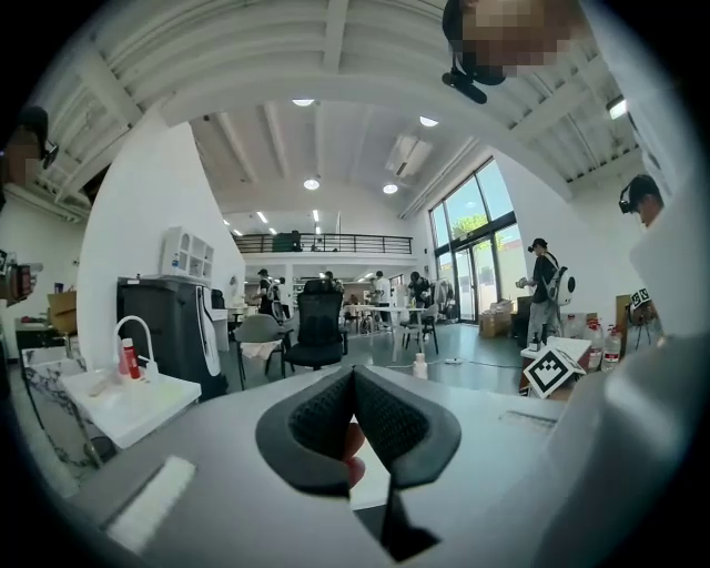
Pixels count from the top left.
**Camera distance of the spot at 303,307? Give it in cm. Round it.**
177 centimeters

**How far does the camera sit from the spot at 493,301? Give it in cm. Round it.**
357 centimeters

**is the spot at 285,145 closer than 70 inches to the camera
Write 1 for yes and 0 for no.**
0

